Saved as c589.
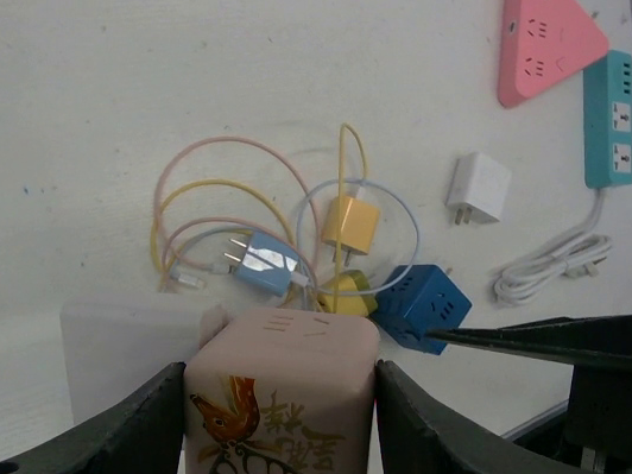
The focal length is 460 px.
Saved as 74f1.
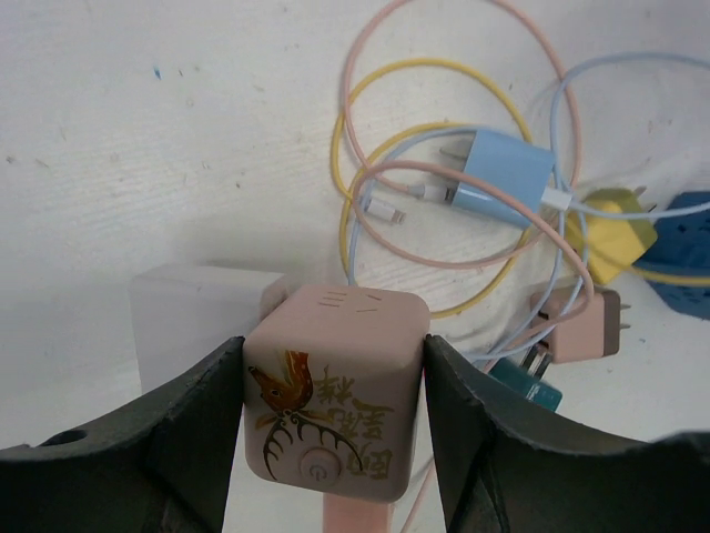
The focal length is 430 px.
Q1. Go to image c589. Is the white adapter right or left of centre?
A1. right

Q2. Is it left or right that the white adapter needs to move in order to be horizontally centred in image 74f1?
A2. right

